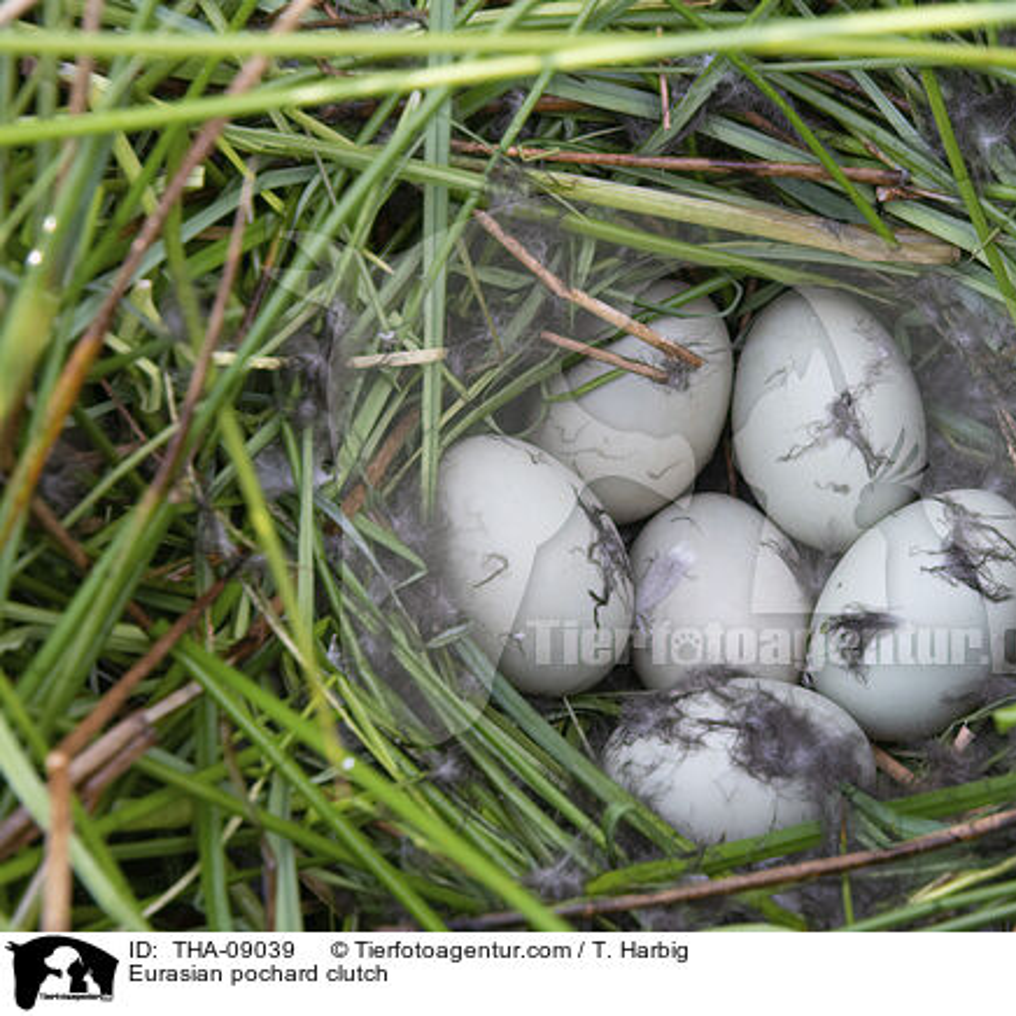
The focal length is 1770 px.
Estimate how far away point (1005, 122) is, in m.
0.43
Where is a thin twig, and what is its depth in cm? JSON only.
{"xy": [798, 870], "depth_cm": 36.9}
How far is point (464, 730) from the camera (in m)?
0.40
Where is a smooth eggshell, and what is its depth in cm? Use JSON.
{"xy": [718, 770], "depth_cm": 41.1}
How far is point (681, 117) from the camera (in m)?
0.43
